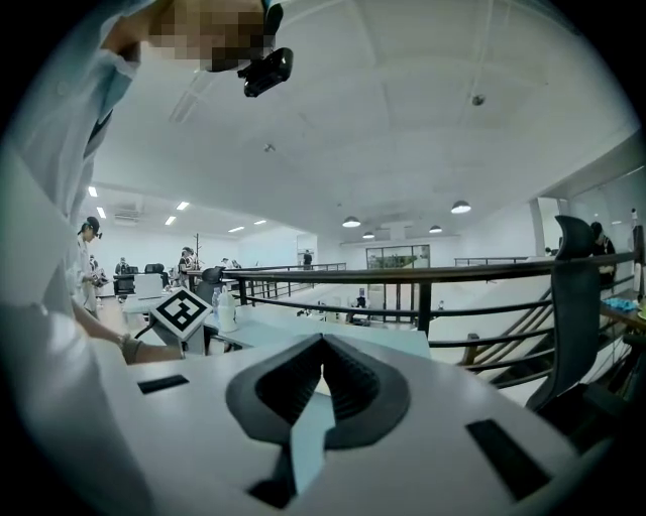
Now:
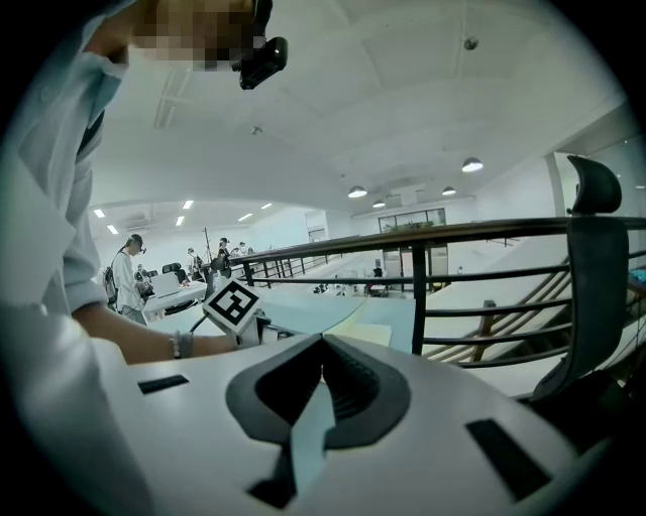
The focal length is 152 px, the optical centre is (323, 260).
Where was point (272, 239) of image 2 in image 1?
[259, 256]
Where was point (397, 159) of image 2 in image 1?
[391, 196]
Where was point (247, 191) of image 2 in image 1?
[247, 205]
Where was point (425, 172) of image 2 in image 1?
[415, 210]
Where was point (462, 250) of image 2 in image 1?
[446, 286]
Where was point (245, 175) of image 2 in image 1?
[248, 189]
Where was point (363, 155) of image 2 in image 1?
[361, 188]
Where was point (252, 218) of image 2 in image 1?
[243, 231]
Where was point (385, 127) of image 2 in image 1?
[385, 165]
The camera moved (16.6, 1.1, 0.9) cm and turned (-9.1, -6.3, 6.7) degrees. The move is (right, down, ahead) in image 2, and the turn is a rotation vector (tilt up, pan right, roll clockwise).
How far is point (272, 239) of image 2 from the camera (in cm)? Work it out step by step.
In image 1: (259, 256)
Lens distortion: small
Without the rotation = (259, 256) rotated by (9.1, 6.3, -6.7) degrees = (276, 239)
Parallax in x = 276 - 272 = 4 px, too small to triangulate
Depth by eye ~ 682.9 cm
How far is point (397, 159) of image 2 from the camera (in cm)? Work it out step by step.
In image 1: (391, 196)
Lens distortion: too large to triangulate
Depth by eye ~ 431.0 cm
